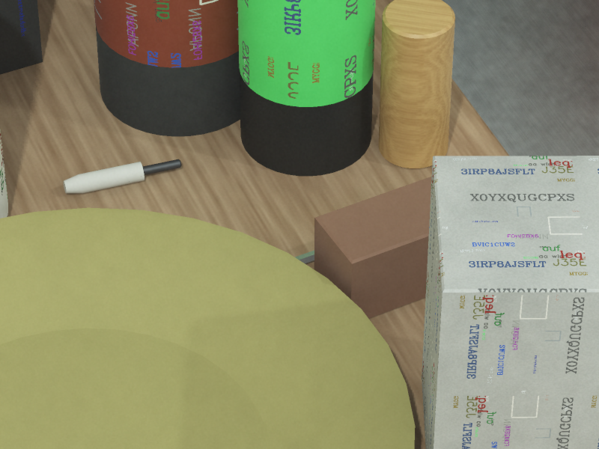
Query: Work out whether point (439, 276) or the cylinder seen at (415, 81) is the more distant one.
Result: It would be the cylinder seen at (415, 81).
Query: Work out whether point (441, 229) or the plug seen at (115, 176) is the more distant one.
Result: It would be the plug seen at (115, 176).
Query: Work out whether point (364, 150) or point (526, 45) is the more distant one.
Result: It would be point (526, 45).
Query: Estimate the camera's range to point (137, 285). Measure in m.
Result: Around 1.002 m.
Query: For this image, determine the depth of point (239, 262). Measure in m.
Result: Estimated at 1.001 m.
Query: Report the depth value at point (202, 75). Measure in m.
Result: It's about 1.070 m away.
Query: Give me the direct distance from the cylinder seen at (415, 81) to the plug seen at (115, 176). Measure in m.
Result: It's about 0.140 m.
